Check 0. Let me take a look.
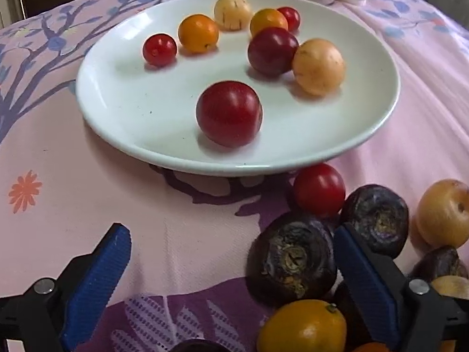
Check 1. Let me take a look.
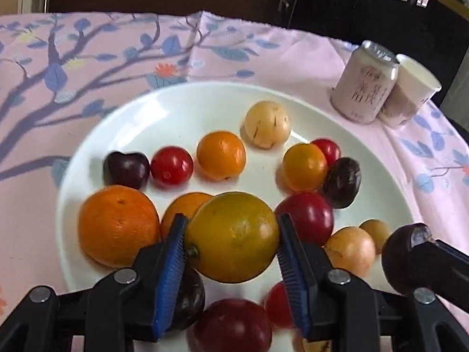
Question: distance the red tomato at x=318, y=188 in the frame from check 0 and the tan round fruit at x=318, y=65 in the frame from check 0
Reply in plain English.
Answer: The estimated distance from the tan round fruit at x=318, y=65 in the frame from check 0 to the red tomato at x=318, y=188 in the frame from check 0 is 9.2 cm.

